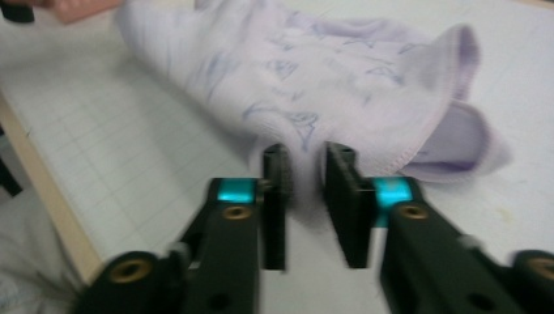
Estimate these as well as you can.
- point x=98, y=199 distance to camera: 19.9 cm
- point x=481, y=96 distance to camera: 24.4 cm
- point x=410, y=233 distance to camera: 6.1 cm
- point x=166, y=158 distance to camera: 21.8 cm
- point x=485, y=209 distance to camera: 17.9 cm
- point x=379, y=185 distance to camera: 8.0 cm
